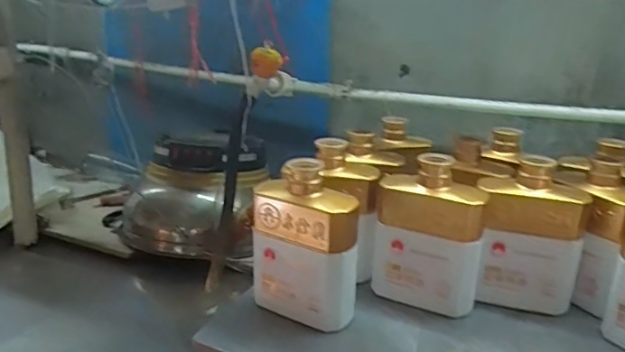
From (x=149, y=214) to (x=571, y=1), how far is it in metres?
0.803

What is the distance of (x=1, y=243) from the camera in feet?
2.844

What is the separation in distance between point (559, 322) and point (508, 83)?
1.706 feet

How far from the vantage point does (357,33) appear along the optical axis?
978mm

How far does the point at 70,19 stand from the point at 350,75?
506mm

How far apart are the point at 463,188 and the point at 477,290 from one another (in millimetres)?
127

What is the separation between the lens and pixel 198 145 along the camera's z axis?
0.863m

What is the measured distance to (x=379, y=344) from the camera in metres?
0.519

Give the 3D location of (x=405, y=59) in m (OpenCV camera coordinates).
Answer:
(0.182, -0.227, 0.996)

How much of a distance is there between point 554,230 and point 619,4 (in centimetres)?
48.8

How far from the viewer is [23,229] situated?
888mm

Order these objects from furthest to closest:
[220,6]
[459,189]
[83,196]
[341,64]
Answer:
[83,196] → [341,64] → [220,6] → [459,189]

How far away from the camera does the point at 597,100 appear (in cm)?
88.5

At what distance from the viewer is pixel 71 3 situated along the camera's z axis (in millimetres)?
749

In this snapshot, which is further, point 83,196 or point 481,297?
point 83,196

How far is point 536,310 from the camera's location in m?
0.573

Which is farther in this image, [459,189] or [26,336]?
[26,336]

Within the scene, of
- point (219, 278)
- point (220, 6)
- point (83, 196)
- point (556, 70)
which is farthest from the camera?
point (83, 196)

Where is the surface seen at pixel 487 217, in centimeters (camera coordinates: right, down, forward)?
(18.5, 4.4, 54.2)

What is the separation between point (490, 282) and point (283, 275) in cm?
23.4

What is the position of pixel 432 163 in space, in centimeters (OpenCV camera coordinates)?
(12.5, -1.3, 53.5)

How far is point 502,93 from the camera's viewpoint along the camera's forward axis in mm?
961

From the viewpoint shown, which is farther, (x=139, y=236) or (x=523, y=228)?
(x=139, y=236)
